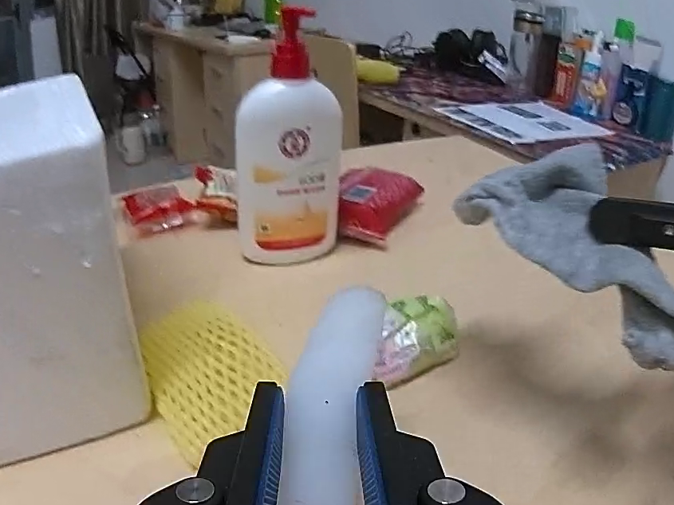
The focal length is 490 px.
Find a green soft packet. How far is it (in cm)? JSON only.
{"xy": [417, 338], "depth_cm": 28.9}
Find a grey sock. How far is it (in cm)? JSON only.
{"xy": [569, 225], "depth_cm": 19.8}
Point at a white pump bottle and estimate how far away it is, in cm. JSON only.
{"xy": [288, 170], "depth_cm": 35.2}
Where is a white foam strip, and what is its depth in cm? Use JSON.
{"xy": [331, 417], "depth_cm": 12.8}
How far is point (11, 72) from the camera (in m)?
2.889
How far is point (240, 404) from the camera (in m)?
0.246
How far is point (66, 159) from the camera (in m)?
0.165
